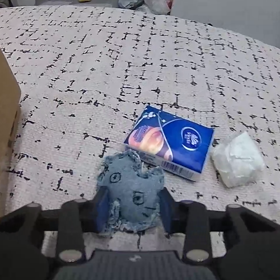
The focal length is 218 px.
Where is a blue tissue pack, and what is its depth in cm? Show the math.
Pixel: (168, 144)
Endpoints: (132, 129), (206, 156)
Apparent span = sqrt((206 - 132)**2 + (156 - 129)**2) = 79 px
Physical span ~ 7.1 cm
Distance = focal length * physical span / apparent span = 218 * 7.1 / 79 = 19.6 cm
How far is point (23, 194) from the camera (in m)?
0.160
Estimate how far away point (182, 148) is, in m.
0.185
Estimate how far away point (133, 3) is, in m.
1.316
